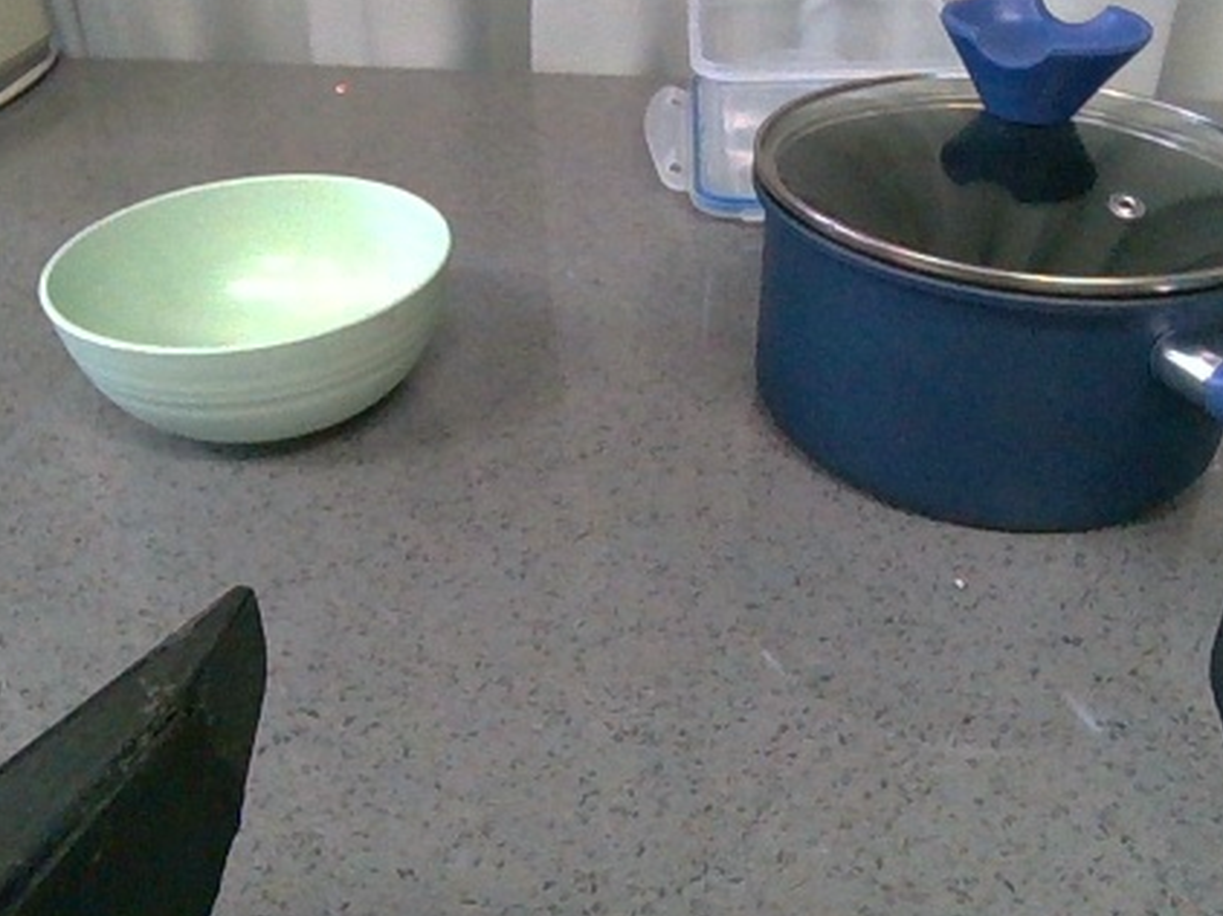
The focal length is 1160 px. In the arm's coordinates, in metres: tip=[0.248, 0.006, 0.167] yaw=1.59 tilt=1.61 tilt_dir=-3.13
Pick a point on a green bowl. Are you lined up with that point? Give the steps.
Green bowl: pixel (247, 305)
Spot straight below the gripper: below the image
Offset right in the image ~ -0.150 m
Offset up in the image ~ 0.313 m
Image right, in the arm's axes = (cos(yaw), sin(yaw)) = (cos(1.59), sin(1.59)) = (-0.019, 1.000)
Image up, in the arm's axes = (-sin(yaw), cos(yaw)) = (-1.000, -0.019)
Move = offset right * image right + offset up * image up = -0.150 * (-0.019, 1.000) + 0.313 * (-1.000, -0.019) = (-0.310, -0.156) m
Target = tip + move = (0.248, 0.006) + (-0.310, -0.156) = (-0.062, -0.150) m
Length of the move = sqrt((-0.310)**2 + (-0.156)**2) = 0.347 m
Lined up (within 0.02 m)? 0.347 >= 0.02, so no
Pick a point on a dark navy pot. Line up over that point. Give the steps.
Dark navy pot: pixel (1027, 305)
Spot straight below the gripper: below the image
Offset right in the image ~ 0.095 m
Offset up in the image ~ 0.187 m
Image right, in the arm's axes = (cos(yaw), sin(yaw)) = (cos(1.59), sin(1.59)) = (-0.019, 1.000)
Image up, in the arm's axes = (-sin(yaw), cos(yaw)) = (-1.000, -0.019)
Move = offset right * image right + offset up * image up = 0.095 * (-0.019, 1.000) + 0.187 * (-1.000, -0.019) = (-0.189, 0.091) m
Target = tip + move = (0.248, 0.006) + (-0.189, 0.091) = (0.059, 0.097) m
Length of the move = sqrt((-0.189)**2 + 0.091**2) = 0.210 m
Lined up before the move (within 0.02 m)? 0.210 >= 0.02, so no
